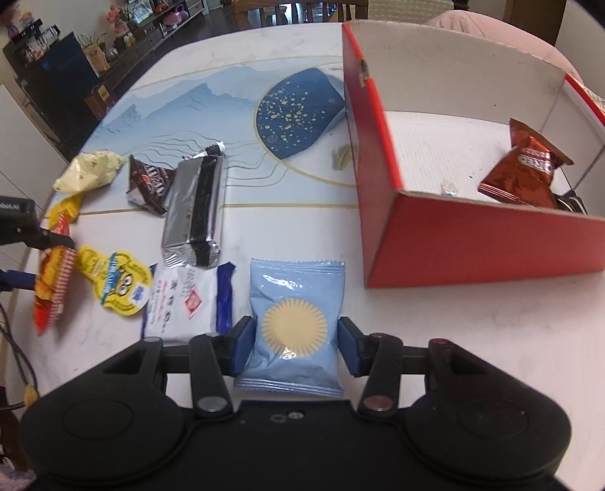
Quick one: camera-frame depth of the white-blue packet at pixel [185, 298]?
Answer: Roughly 18.7 cm.
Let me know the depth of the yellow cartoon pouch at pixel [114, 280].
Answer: Roughly 21.2 cm.
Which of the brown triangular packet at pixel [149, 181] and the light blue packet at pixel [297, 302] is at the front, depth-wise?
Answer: The light blue packet.
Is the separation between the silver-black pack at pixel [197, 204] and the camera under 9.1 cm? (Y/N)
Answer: N.
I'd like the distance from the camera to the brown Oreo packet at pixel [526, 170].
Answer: Roughly 17.6 cm.
